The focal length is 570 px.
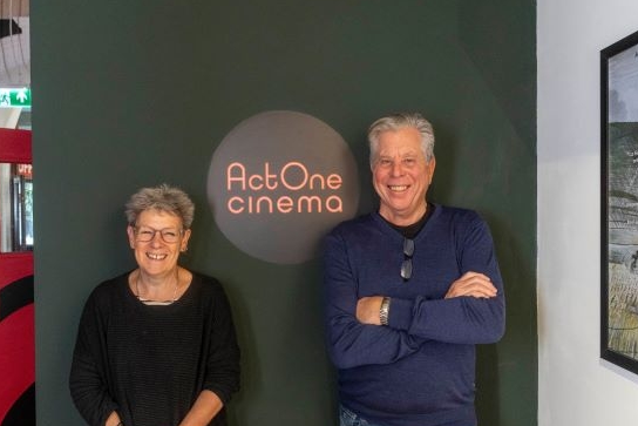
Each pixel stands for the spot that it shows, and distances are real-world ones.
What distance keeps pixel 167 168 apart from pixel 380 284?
38.8 inches

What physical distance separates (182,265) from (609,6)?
5.78 ft

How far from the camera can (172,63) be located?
7.49 ft

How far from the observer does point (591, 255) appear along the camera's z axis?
76.5 inches

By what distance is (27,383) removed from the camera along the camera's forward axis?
314 centimetres

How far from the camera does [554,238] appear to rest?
7.31 feet

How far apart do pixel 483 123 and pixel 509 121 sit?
4.2 inches

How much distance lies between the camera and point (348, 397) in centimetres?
201

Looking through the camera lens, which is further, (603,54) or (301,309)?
(301,309)

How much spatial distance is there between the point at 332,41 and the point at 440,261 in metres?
1.01

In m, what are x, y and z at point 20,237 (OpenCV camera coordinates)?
(-1.60, 0.13, 3.07)

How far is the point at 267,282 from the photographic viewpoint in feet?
7.59

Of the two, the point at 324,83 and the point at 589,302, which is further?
the point at 324,83

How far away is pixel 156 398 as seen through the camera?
1.89 meters

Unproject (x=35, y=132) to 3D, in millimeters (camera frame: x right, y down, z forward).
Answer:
(-1105, -315, 2236)

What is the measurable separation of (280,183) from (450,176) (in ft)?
2.30

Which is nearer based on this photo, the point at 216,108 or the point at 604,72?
the point at 604,72

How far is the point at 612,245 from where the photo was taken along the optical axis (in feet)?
5.83

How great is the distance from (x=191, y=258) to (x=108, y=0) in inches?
42.2

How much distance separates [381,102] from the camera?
2.35 meters

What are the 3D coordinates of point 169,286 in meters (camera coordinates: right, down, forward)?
(-0.52, 0.26, 1.99)
